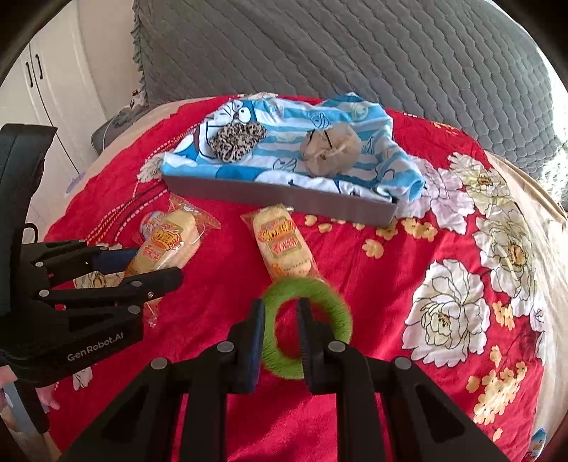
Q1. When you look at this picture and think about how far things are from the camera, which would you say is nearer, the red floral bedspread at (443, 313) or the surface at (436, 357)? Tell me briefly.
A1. Closer: the surface at (436, 357)

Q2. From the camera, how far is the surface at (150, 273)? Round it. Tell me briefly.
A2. I'd say 13 cm.

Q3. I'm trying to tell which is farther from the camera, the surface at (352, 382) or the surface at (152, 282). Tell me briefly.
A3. My answer is the surface at (152, 282).

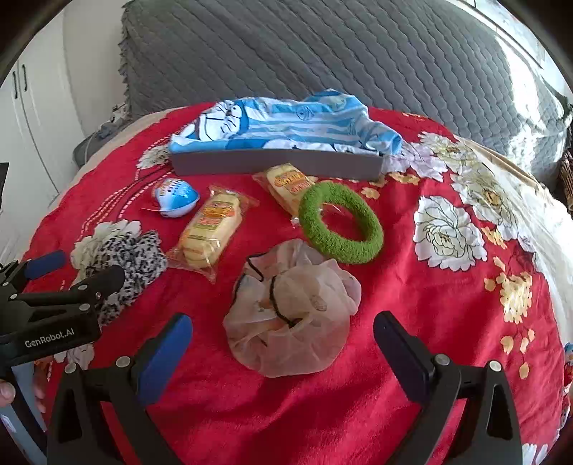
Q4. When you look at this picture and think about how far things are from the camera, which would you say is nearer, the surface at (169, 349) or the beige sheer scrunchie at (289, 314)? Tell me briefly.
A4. Closer: the surface at (169, 349)

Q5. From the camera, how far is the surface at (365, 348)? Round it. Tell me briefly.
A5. I'd say 13 cm.

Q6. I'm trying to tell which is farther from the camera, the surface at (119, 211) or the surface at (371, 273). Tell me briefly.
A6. My answer is the surface at (119, 211).

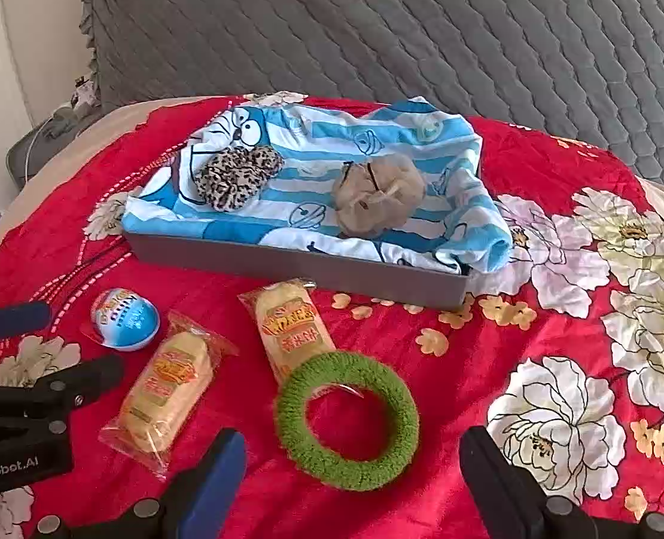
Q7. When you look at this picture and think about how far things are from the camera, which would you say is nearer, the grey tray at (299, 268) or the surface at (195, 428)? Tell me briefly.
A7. Closer: the surface at (195, 428)

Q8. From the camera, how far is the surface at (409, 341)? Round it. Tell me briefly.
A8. I'd say 24 cm.

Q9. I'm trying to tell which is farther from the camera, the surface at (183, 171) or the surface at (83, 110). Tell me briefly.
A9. My answer is the surface at (83, 110).

